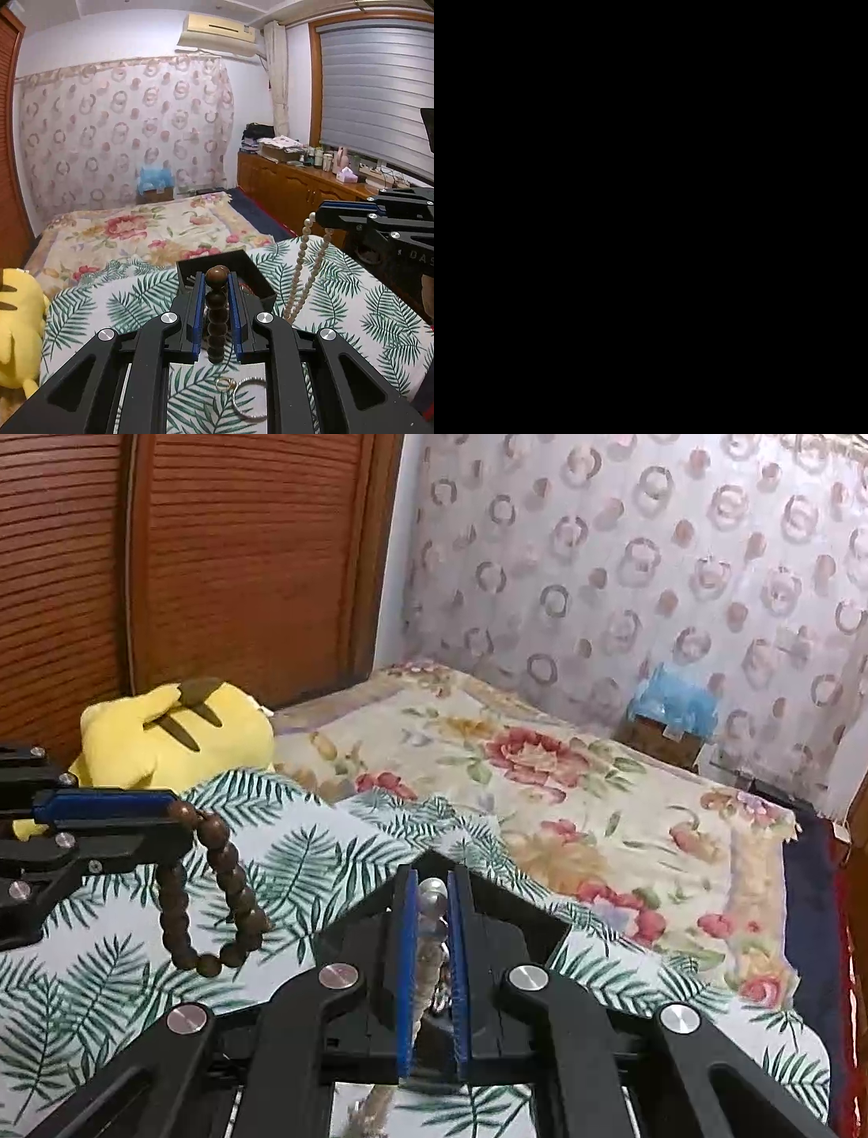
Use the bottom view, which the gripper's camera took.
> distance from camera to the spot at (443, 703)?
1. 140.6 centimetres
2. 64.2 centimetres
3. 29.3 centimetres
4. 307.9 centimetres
1
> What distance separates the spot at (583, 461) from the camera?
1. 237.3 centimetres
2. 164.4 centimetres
2
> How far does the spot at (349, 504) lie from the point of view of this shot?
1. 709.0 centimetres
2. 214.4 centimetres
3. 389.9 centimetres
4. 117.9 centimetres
4
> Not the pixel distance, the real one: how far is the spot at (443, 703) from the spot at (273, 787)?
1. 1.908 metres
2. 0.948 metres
2
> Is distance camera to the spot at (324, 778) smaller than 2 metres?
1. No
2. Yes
2
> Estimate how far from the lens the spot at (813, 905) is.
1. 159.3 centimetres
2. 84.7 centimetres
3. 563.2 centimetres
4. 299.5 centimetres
2
